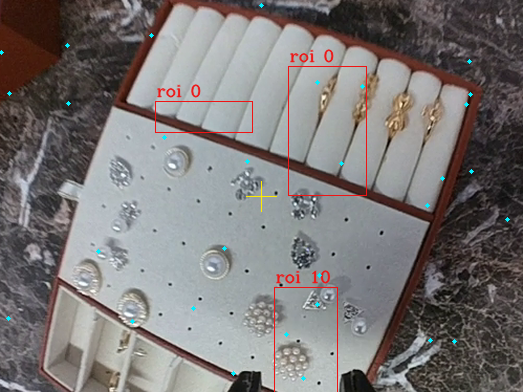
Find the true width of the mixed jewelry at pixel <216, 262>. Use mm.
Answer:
12 millimeters.
